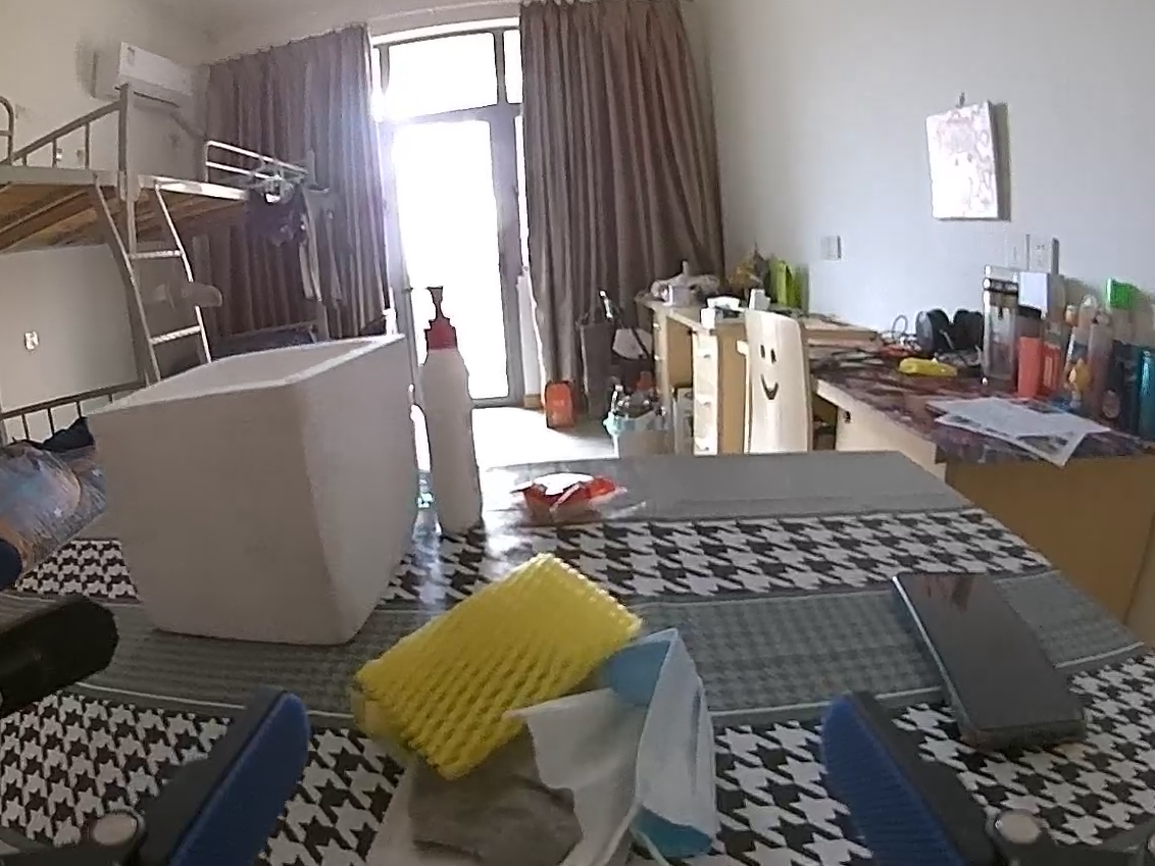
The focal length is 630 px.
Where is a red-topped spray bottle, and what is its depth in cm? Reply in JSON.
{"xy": [446, 384], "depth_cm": 46.7}
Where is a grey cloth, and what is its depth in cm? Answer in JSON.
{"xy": [502, 817], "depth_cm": 20.7}
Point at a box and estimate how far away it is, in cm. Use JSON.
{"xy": [264, 480], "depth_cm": 31.6}
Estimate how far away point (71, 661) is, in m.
0.102
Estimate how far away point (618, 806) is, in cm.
21.4
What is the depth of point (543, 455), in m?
3.089
